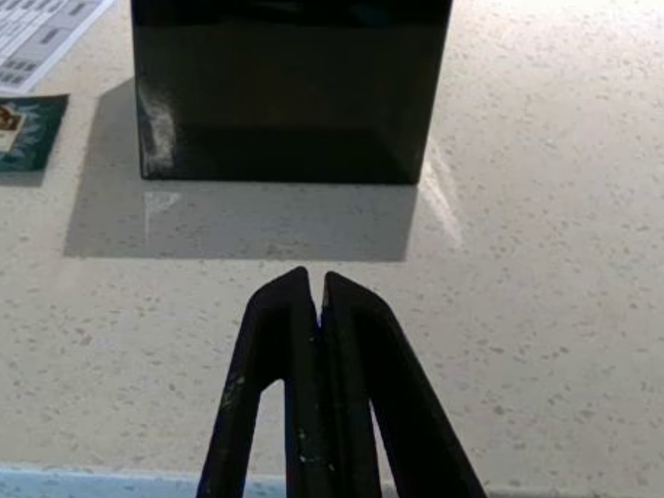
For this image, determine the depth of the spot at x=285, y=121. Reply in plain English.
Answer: In camera coordinates, the spot at x=285, y=121 has a depth of 42.6 cm.
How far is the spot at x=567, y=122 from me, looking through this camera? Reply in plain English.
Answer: From the viewpoint of this photo, the spot at x=567, y=122 is 52.2 cm away.
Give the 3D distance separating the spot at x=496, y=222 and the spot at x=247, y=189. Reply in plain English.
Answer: The direct distance between the spot at x=496, y=222 and the spot at x=247, y=189 works out to 11.4 cm.
